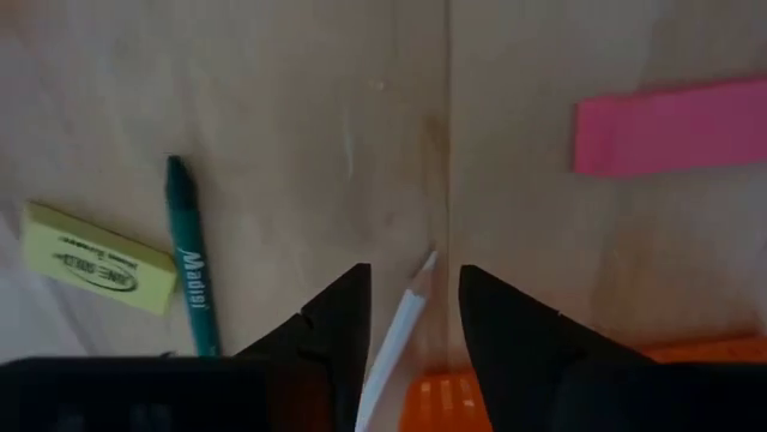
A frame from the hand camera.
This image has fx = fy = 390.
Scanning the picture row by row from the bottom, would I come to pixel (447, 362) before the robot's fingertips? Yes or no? Yes
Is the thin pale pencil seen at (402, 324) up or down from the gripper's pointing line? down
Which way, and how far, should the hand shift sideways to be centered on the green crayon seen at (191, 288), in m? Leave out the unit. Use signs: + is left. +0.073
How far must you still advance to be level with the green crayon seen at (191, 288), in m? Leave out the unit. 0.013
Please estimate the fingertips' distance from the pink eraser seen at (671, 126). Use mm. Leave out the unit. 77
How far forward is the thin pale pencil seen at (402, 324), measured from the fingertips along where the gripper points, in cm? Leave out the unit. 1.8
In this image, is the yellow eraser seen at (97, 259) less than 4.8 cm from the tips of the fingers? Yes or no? No
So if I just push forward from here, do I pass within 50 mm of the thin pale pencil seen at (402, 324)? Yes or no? Yes
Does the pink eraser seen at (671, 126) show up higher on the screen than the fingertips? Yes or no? Yes
